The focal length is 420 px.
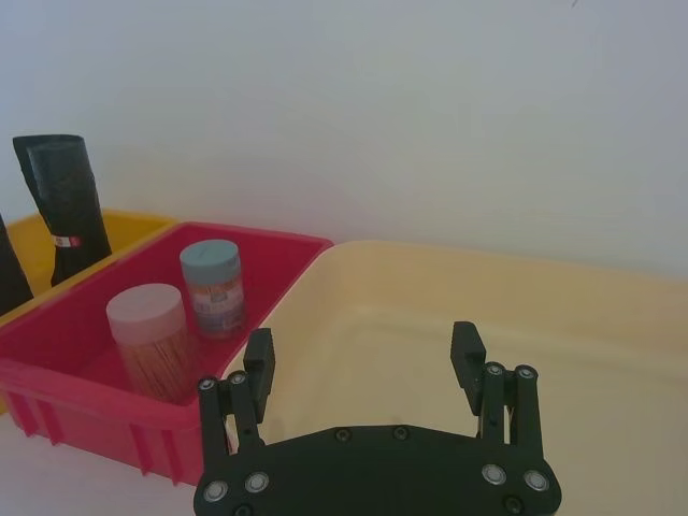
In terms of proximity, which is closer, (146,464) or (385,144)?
(146,464)

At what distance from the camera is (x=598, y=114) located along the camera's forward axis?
0.347m

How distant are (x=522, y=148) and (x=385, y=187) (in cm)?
13.0

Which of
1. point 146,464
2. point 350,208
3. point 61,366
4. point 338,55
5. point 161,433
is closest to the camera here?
point 161,433

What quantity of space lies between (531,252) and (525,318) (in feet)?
0.226

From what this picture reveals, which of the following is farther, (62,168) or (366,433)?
(62,168)

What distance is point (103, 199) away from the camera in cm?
53.7

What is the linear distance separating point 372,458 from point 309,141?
0.359 metres

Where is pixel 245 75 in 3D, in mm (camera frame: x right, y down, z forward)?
(-98, -178, 410)

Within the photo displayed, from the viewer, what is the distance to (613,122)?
1.137ft

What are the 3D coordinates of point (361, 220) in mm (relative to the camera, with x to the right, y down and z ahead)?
(17, -39, 447)

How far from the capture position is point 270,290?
1.467 feet

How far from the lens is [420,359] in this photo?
1.211 feet

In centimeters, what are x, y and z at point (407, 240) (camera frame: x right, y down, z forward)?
(6.4, -1.8, 44.0)

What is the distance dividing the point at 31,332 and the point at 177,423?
0.168 meters

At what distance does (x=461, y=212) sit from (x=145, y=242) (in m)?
0.312

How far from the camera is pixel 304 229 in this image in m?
0.471

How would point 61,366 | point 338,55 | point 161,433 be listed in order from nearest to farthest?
1. point 161,433
2. point 61,366
3. point 338,55

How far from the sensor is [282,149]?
17.17 inches

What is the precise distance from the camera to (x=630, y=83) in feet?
1.090

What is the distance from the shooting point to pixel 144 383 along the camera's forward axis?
0.296 meters

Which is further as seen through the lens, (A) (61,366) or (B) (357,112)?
(B) (357,112)

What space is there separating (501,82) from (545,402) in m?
0.262
